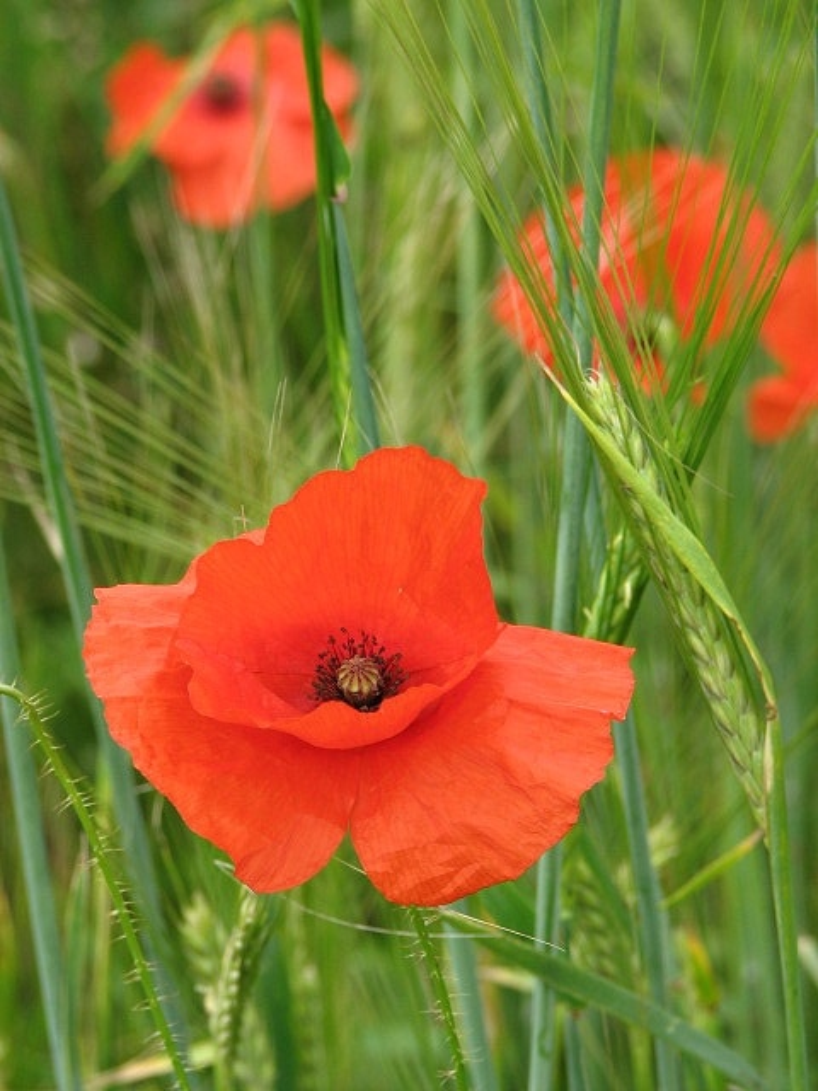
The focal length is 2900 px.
Check whether the width of the red poppy flower near x=360, y=692 is under 6 cm. (yes/no) Answer: no
What size is the poppy petal near x=341, y=590 along its longest edge (centimeters)? Tell me briefly. Answer: It's about 5.1 cm long.
Any idea how far the barley stalk near x=689, y=607 is from the poppy petal near x=341, y=590 (centimeters)? Tell me briefly. Answer: The distance is about 5.1 cm.
